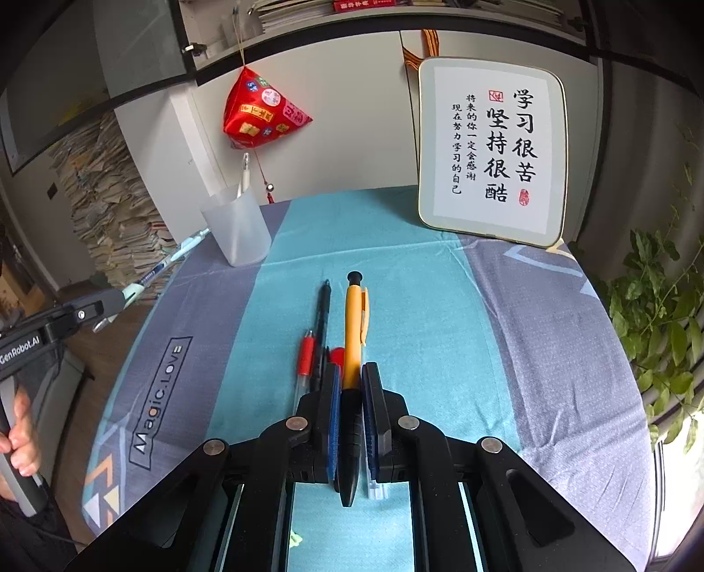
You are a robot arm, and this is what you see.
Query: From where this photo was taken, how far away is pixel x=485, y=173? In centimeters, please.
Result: 27.1 centimeters
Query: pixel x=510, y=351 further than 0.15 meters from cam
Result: yes
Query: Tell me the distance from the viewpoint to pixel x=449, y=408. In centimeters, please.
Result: 18.0 centimeters
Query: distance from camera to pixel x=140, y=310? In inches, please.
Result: 48.2 inches
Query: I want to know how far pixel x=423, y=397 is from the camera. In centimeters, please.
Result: 19.1 centimeters
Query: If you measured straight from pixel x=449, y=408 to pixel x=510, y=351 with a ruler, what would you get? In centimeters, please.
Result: 7.5 centimeters
